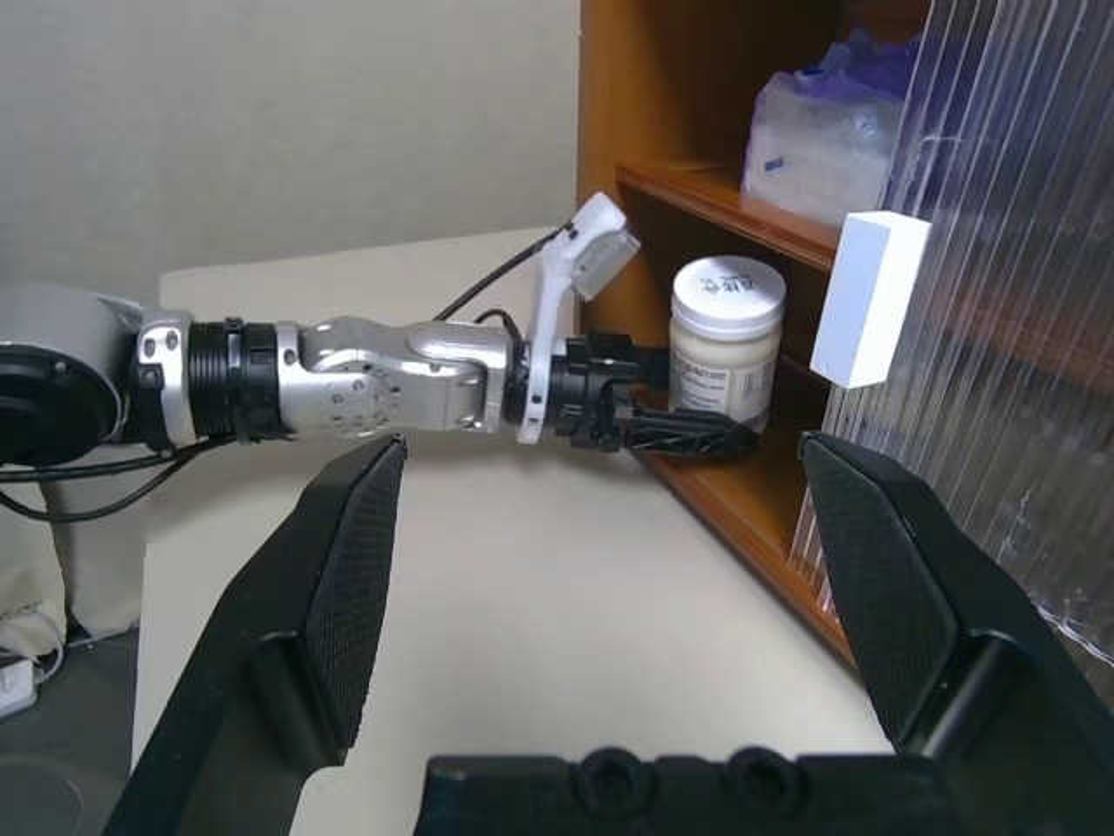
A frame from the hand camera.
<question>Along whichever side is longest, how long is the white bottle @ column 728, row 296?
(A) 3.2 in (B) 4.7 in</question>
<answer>(A) 3.2 in</answer>
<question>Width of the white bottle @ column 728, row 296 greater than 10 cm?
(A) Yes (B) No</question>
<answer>(B) No</answer>
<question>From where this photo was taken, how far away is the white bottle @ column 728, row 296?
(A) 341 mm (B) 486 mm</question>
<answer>(A) 341 mm</answer>
